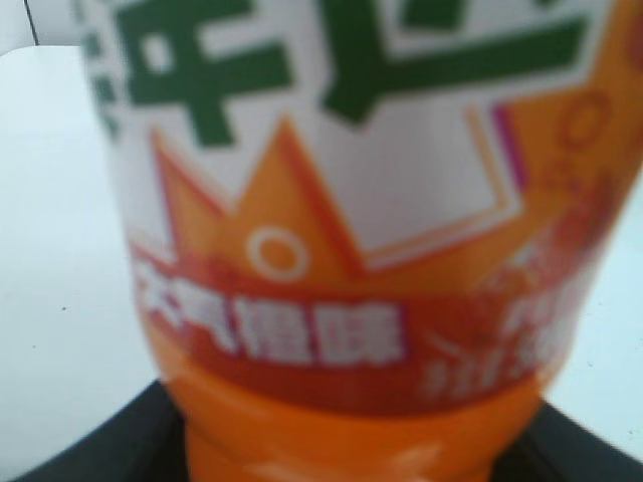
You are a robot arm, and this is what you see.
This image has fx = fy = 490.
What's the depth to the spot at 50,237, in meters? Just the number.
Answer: 0.233
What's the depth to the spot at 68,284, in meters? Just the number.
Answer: 0.206
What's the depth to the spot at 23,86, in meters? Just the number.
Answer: 0.398
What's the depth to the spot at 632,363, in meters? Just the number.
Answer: 0.178
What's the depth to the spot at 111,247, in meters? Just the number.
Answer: 0.227
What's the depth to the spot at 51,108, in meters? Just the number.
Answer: 0.360
